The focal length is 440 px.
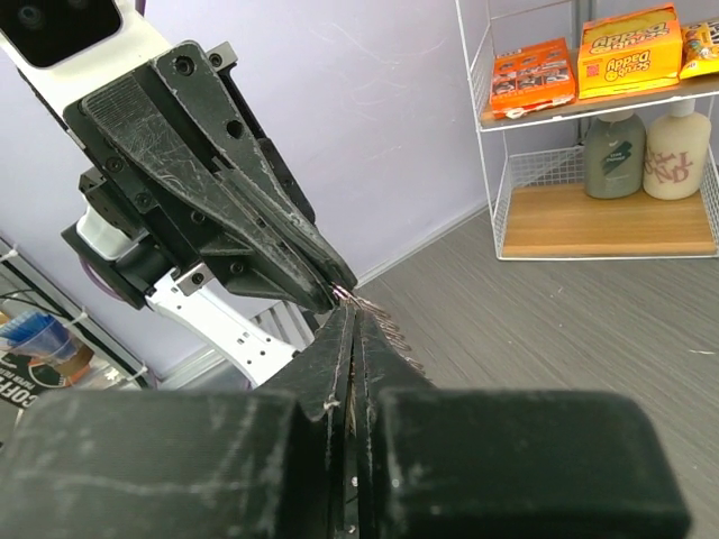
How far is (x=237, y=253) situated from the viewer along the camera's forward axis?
189 mm

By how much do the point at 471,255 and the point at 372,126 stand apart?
28.1cm

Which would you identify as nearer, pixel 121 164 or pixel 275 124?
pixel 121 164

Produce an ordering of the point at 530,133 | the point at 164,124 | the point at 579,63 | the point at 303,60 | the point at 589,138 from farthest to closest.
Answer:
the point at 530,133 > the point at 589,138 > the point at 303,60 > the point at 579,63 > the point at 164,124

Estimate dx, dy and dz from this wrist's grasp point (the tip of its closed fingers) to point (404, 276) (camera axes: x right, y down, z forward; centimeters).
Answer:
(8.1, -0.4, 64.0)

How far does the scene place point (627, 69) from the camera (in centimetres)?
51.1

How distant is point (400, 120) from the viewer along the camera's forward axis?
767 mm

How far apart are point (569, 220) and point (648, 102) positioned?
25.9cm

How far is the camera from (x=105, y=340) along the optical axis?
70.8cm

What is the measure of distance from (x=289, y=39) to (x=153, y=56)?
0.508 metres

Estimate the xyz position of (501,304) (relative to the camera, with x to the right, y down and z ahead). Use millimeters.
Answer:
(214, 55, 670)

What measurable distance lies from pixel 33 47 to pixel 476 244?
0.707m

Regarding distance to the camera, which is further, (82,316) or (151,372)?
(151,372)

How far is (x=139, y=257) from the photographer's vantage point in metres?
0.513

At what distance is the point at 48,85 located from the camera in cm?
17.6

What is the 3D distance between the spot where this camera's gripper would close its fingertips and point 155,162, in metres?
0.097

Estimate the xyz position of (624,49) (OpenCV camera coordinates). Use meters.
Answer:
(0.307, -0.256, 0.508)

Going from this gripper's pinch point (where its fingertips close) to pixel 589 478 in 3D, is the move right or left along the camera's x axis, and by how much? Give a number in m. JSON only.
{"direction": "right", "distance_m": 0.019}

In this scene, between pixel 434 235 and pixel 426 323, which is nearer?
pixel 426 323

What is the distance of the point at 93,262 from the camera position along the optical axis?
49.1 centimetres

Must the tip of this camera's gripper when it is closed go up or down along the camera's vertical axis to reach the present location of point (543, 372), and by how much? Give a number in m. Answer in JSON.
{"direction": "down", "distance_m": 0.116}

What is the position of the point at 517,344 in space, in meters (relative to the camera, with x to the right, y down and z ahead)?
(0.218, 0.105, 0.611)

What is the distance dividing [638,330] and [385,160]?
0.479 metres

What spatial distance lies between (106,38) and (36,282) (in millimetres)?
575

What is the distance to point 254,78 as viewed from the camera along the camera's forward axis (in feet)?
2.092

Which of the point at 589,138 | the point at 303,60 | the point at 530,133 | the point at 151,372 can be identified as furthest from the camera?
the point at 530,133

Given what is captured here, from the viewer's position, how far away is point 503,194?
0.784 m
